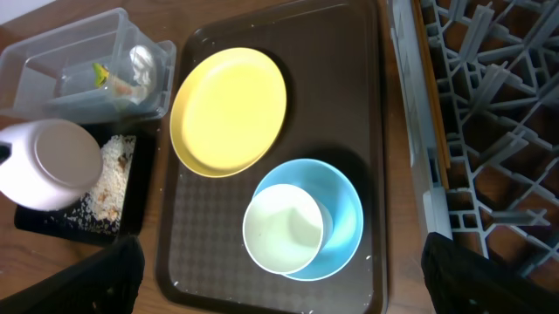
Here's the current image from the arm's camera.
Query: Estimate depth: the surface at (358, 201).
Result: 267 millimetres
Query: How far back from the lens is the surface at (444, 99)?
Result: 283 millimetres
Query: Compare the depth of the surface at (393, 222) and the surface at (283, 262). Which is farther?
Result: The surface at (393, 222)
Query: At what distance from the camera does the surface at (253, 139) appear?
Result: 375 millimetres
Query: How far off is the surface at (523, 33) from whoever took this picture?
Result: 275 millimetres
Query: If I'm looking through this camera, how far away is the surface at (154, 101)?
Result: 447 millimetres
